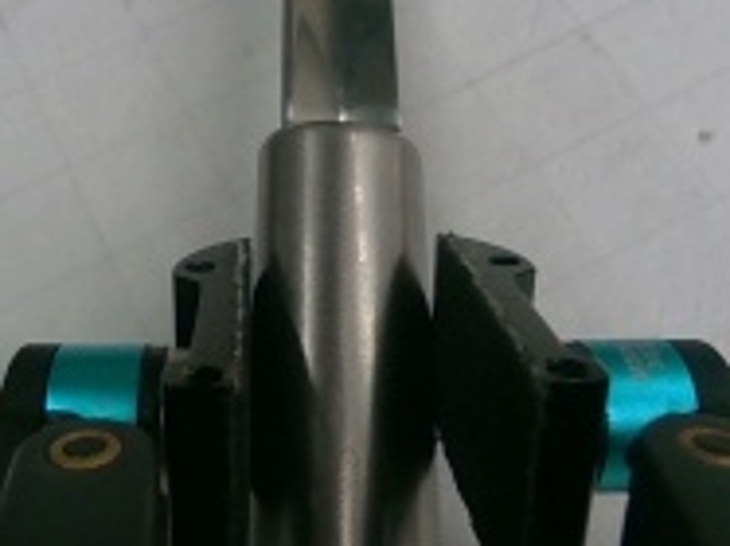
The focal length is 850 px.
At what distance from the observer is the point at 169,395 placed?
2.68 inches

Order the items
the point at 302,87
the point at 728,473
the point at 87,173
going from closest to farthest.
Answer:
1. the point at 728,473
2. the point at 302,87
3. the point at 87,173

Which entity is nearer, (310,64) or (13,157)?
(310,64)

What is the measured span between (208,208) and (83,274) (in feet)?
0.079

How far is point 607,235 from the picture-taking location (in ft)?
0.480

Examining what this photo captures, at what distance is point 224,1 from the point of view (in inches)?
6.34

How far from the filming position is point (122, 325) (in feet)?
0.449

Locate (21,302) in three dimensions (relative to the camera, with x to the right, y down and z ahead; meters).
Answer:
(-0.058, 0.005, 0.137)

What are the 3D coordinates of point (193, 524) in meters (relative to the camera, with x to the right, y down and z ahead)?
(-0.015, 0.022, 0.072)

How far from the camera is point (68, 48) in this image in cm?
15.6

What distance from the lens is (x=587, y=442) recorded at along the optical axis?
0.239ft

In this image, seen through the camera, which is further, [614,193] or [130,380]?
[614,193]

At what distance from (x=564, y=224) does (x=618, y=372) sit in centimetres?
6.9

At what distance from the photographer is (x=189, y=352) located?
0.074 m

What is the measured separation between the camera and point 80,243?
0.465 ft

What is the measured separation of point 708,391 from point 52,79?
0.408 ft

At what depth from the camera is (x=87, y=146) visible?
149mm

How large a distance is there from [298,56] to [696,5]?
0.094 m

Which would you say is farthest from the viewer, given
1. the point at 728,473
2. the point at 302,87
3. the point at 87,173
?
the point at 87,173

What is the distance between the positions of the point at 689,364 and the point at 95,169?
105 millimetres

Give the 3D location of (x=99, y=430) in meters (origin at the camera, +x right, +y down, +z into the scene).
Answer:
(-0.022, 0.013, 0.068)

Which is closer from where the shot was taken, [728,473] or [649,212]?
[728,473]
